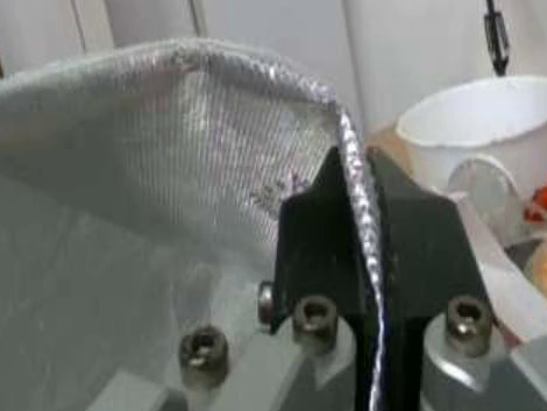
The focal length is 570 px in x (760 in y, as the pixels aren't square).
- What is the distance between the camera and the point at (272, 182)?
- Estimated at 6.3 inches.
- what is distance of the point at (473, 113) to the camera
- I'd estimate 33.0 inches.
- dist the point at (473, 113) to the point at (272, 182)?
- The distance is about 29.5 inches.
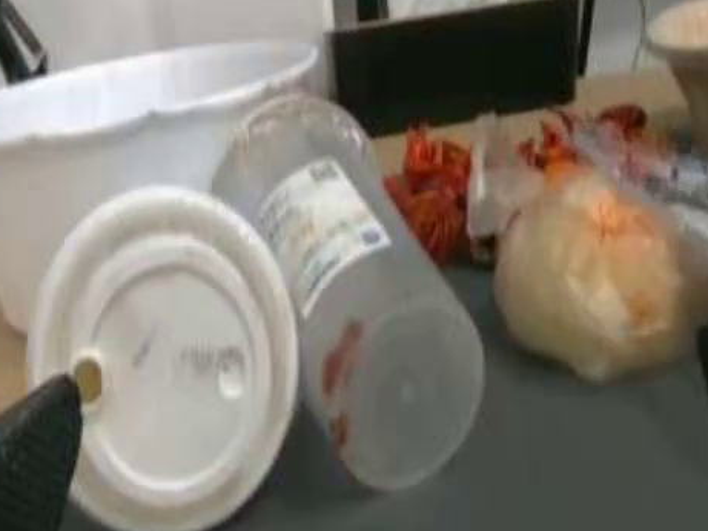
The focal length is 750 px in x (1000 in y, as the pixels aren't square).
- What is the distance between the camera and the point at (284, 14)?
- Estimated at 29.6 inches.
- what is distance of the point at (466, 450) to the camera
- I'd estimate 11.0 inches.
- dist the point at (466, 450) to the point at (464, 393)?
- The distance is about 1.0 inches.
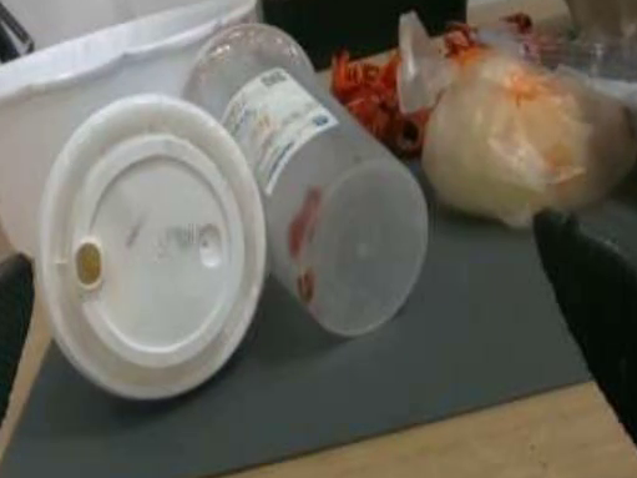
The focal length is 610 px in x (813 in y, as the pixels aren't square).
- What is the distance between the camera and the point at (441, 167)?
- Estimated at 12.4 inches.
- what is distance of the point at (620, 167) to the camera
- I'd estimate 11.9 inches.
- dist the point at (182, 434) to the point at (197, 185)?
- The distance is about 2.7 inches.
